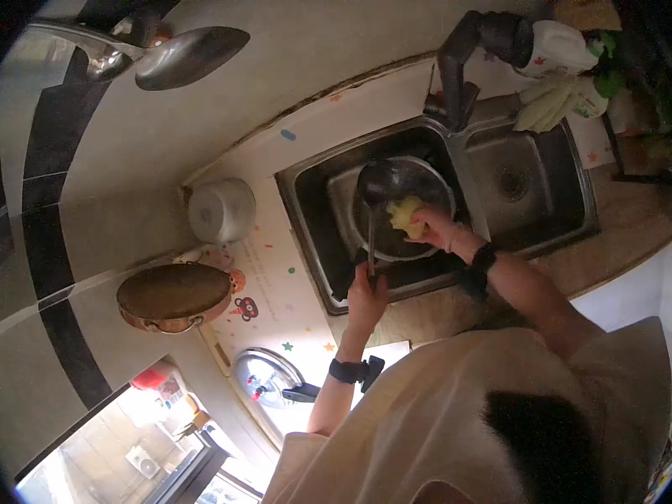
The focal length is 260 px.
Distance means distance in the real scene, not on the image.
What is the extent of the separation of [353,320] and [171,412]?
1.968ft

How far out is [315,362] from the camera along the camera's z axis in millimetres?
640

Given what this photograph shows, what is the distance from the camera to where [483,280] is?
0.393 meters

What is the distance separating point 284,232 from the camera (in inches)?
23.37

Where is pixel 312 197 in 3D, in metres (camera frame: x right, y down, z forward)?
(-0.070, -0.162, 0.754)

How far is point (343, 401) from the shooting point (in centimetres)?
40.5

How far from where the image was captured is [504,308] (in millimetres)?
356

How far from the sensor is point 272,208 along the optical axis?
1.917 ft

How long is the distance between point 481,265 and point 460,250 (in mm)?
54

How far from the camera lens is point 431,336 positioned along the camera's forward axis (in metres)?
0.531

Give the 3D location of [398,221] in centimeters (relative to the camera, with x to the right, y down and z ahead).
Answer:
(13.0, -6.3, 52.9)

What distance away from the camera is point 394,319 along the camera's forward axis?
1.875 ft

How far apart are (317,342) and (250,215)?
0.358 m

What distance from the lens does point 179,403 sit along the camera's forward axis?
0.544m

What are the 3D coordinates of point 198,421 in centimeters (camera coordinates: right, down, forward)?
(-41.6, 49.9, 56.7)

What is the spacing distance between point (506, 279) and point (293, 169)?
0.486m
